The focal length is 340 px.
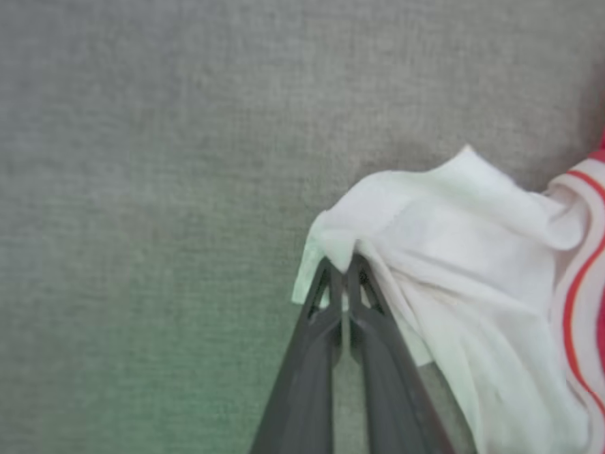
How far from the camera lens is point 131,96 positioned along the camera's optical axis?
0.11 meters

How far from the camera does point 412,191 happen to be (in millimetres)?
104

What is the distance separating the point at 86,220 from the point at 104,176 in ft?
0.05

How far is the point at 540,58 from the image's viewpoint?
10.8cm

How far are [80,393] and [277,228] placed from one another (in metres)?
0.08

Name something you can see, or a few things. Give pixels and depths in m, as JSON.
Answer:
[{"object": "white sleeve", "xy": [456, 250], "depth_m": 0.103}]

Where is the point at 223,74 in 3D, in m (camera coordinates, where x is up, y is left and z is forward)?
(0.048, 0.025, 0.107)

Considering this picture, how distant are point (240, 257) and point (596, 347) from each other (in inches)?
4.99

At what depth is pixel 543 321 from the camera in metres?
0.10

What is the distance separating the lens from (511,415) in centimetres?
10.4

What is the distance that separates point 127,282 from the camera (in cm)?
11.1

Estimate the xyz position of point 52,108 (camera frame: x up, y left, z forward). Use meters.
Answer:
(0.036, 0.075, 0.106)

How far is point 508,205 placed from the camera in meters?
0.10

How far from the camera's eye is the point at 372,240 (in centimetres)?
10.0

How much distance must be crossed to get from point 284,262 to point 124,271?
0.05 metres
